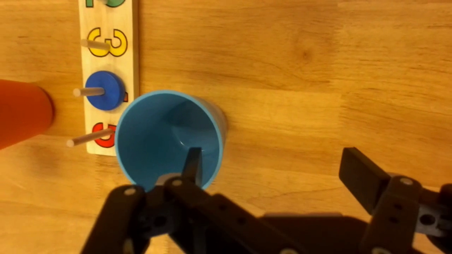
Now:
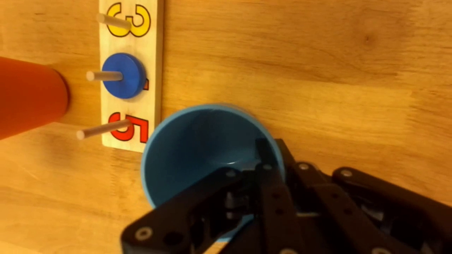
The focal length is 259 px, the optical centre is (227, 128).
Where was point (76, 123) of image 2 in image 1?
[61, 134]
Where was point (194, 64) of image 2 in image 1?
[166, 78]
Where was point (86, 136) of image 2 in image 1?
[75, 144]
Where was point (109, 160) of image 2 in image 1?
[94, 166]
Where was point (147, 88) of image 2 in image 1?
[126, 100]
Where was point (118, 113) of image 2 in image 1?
[101, 123]
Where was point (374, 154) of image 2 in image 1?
[317, 146]
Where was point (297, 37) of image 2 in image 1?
[251, 54]
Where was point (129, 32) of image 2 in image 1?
[108, 53]
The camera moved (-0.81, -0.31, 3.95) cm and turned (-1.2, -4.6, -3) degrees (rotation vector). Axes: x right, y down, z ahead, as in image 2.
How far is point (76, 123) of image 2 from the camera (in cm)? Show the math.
Match in image 1: (61, 134)
Lens distortion: small
Corrected for the turn = (61, 134) rotated by (1.2, 4.6, 3) degrees = (89, 121)
Shift in x = 89 - 76 = 13 px
Pixels from centre = 89 - 227 = -138 px
Depth = (focal length * move right - pixels from centre * move ahead) / shift = (259 * (-0.81) - (-138) * 3.95) / 13 = (-209.79 - (-545.1)) / 13 = 335.31 / 13 = 25.8 cm
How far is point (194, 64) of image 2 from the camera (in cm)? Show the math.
Match in image 1: (166, 78)
Lens distortion: small
Corrected for the turn = (166, 78) rotated by (1.2, 4.6, 3) degrees = (190, 71)
Shift in y = 71 - 64 = 7 px, too small to triangulate
Estimated depth ~ 21.8 cm
